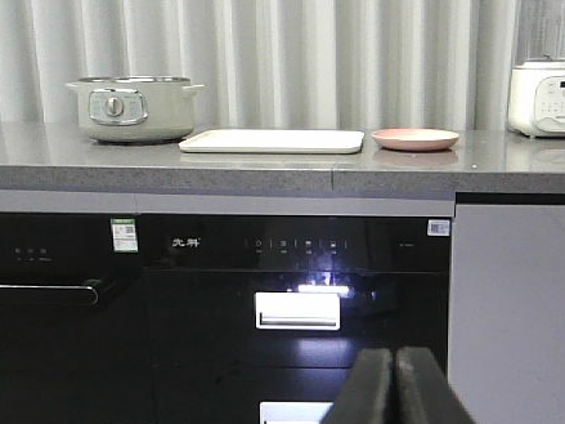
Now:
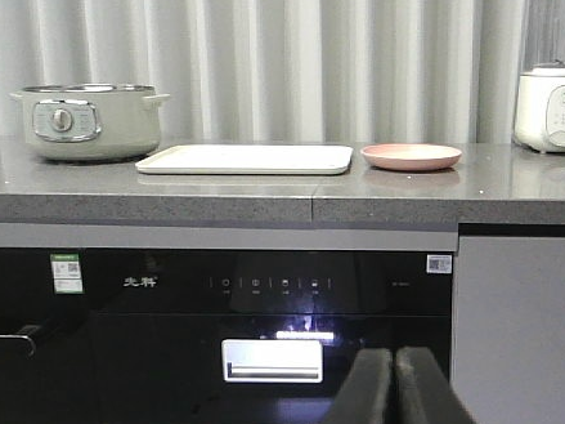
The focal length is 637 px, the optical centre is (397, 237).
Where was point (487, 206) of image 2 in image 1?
[479, 178]
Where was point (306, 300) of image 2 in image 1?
[326, 259]
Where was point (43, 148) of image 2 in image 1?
[96, 131]
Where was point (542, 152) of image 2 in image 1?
[531, 137]
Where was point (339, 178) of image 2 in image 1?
[352, 157]
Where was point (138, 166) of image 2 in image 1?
[181, 146]
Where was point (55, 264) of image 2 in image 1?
[115, 227]
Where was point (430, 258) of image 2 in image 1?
[431, 222]
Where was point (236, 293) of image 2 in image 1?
[266, 252]
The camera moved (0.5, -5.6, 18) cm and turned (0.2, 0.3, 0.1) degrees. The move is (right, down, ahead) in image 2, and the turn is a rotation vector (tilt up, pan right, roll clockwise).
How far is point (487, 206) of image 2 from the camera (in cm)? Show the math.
In image 1: (479, 178)
Lens distortion: small
Corrected for the turn = (479, 178) rotated by (-0.2, -0.3, -0.1) degrees = (475, 180)
Parallax in y = 180 − 206 = -26 px
Pixels from centre = 180 − 237 = -57 px
Depth = (focal length × move down − pixels from centre × move ahead) ÷ parallax = (637 × (-5.6) − (-57) × 18) ÷ (-26) = (-3567.2 − (-1026)) ÷ (-26) = -2541.2 ÷ (-26) = 97.7 cm
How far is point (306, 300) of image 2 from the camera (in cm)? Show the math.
In image 1: (326, 259)
Lens distortion: small
Corrected for the turn = (326, 259) rotated by (-0.2, -0.3, -0.1) degrees = (323, 261)
Parallax in y = 261 − 300 = -39 px
Pixels from centre = 261 − 237 = 24 px
Depth = (focal length × move down − pixels from centre × move ahead) ÷ parallax = (637 × (-5.6) − 24 × 18) ÷ (-39) = (-3567.2 − 432) ÷ (-39) = -3999.2 ÷ (-39) = 102.5 cm
